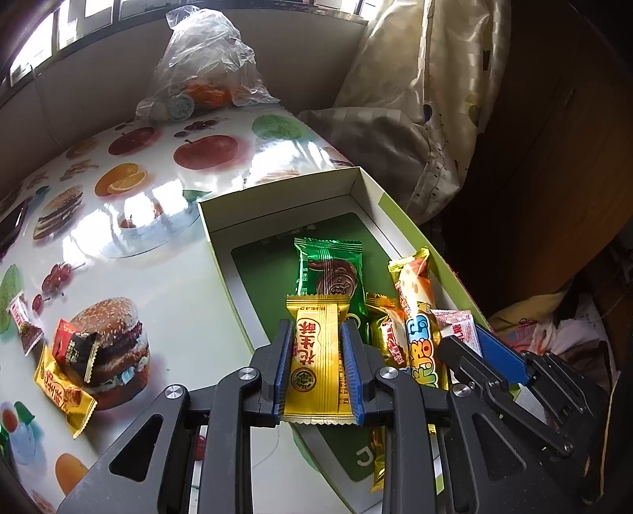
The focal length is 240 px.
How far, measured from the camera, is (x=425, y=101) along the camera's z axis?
374 mm

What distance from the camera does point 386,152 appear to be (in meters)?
0.477

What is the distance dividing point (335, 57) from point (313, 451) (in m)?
0.711

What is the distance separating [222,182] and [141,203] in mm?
89

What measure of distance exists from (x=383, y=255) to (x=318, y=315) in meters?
0.104

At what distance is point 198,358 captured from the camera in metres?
0.135

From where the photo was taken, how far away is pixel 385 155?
480 millimetres

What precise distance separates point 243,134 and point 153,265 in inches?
8.51

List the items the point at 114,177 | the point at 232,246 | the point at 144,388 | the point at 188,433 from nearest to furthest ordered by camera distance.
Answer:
the point at 188,433, the point at 144,388, the point at 232,246, the point at 114,177

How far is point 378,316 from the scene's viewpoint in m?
0.152

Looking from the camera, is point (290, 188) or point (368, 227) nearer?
point (290, 188)

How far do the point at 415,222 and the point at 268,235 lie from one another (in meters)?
0.418

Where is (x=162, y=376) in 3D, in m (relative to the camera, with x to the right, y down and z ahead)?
(-0.098, 0.071, 0.123)

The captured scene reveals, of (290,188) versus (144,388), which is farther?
(290,188)

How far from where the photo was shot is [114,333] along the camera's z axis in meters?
0.127

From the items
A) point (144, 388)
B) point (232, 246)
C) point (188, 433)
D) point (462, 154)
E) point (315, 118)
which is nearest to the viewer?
point (188, 433)

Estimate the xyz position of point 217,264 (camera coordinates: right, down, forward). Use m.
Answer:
(-0.056, -0.001, 0.133)

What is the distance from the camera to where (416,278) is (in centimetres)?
16.0

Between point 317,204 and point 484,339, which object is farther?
point 317,204

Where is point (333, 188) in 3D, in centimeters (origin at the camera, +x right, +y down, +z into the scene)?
(1.8, -7.2, 21.8)

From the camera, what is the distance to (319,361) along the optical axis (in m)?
0.107

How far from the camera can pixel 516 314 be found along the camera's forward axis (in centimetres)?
59.6

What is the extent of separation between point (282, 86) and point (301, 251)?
501 mm
